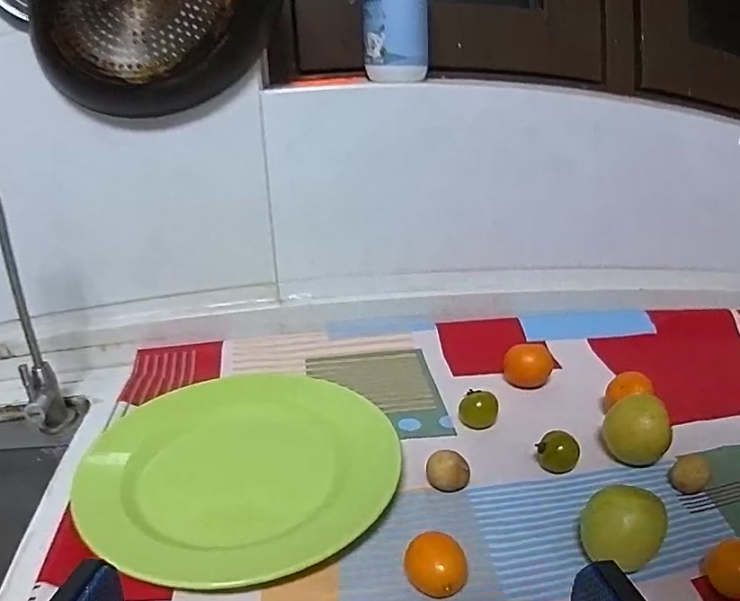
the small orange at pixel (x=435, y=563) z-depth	24.8 centimetres
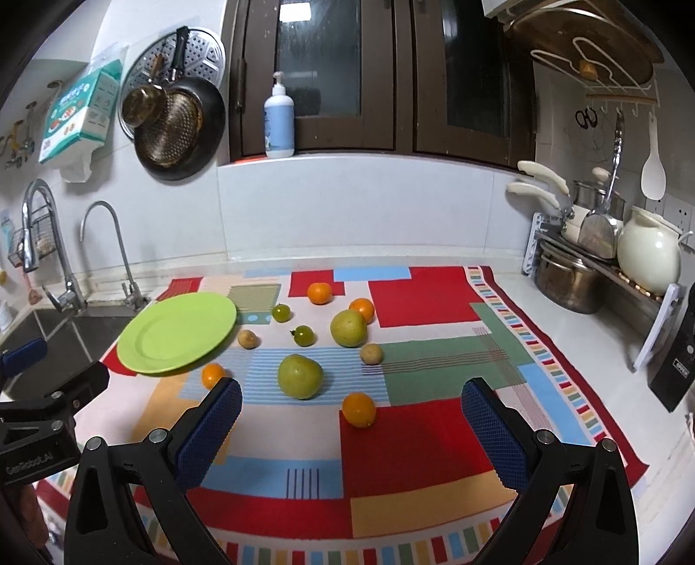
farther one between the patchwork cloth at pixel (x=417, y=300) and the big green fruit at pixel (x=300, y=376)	the patchwork cloth
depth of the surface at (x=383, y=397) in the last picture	28.3 centimetres
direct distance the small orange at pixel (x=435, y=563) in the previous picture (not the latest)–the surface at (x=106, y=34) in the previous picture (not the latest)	45.9 centimetres
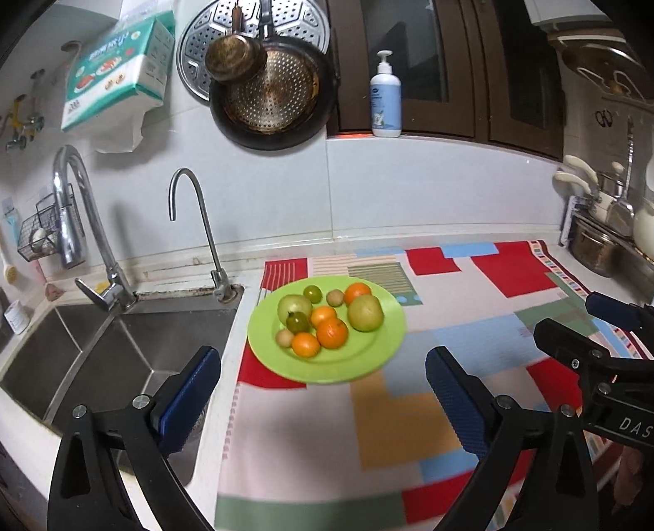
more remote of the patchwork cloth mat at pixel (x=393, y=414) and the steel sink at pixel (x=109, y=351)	the steel sink
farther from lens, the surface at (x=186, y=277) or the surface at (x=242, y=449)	the surface at (x=186, y=277)
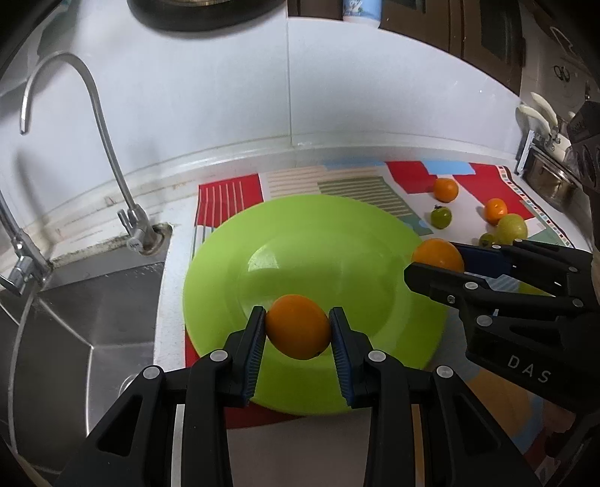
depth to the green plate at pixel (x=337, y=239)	22.7 centimetres
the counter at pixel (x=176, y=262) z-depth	22.3 centimetres
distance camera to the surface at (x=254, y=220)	23.6 centimetres
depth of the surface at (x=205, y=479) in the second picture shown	17.9 centimetres
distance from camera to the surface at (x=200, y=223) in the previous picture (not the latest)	49.7 centimetres
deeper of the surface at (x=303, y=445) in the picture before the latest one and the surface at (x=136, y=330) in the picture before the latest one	the surface at (x=136, y=330) in the picture before the latest one
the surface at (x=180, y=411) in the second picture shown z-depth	24.3 centimetres
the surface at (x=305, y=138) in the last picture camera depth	31.7 centimetres
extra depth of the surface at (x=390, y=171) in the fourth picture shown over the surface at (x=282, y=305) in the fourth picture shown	22.4 centimetres
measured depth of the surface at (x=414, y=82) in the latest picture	26.8 centimetres
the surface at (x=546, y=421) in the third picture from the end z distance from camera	22.6 centimetres
